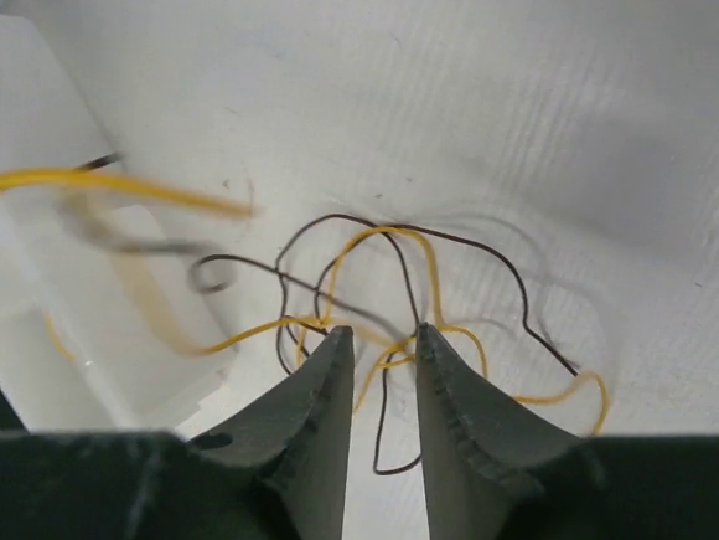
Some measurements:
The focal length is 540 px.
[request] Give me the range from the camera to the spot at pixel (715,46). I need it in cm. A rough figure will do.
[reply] The depth is 16 cm.
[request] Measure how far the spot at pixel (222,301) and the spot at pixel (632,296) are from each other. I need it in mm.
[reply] Around 206 mm, point to point.
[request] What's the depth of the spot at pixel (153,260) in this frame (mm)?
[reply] I'd estimate 288 mm.
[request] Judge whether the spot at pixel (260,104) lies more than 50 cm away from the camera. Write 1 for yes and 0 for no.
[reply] 0
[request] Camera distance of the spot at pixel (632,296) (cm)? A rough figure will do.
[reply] Maybe 19 cm.
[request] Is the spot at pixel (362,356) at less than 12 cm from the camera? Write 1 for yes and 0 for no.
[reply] 0
